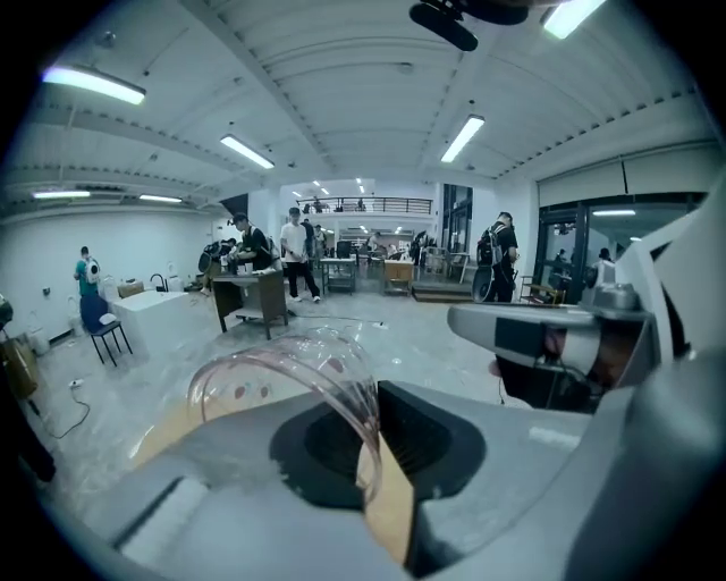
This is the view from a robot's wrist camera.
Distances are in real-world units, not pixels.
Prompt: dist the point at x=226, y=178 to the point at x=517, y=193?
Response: 6.07 meters

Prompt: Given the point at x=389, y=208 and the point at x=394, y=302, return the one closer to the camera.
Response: The point at x=394, y=302 is closest.

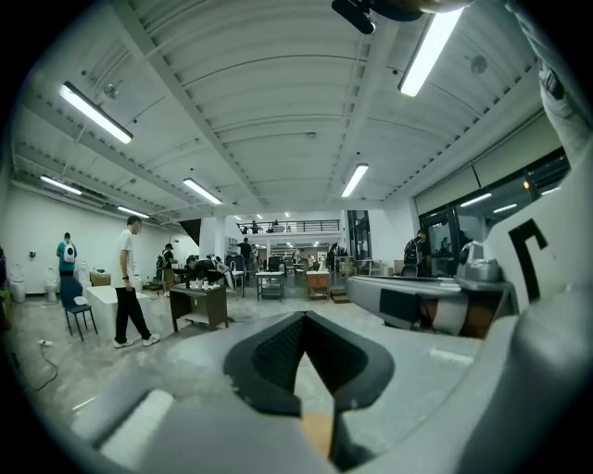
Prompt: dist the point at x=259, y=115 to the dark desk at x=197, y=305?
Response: 2.78 meters

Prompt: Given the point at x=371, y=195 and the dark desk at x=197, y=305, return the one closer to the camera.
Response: The dark desk at x=197, y=305 is closest.

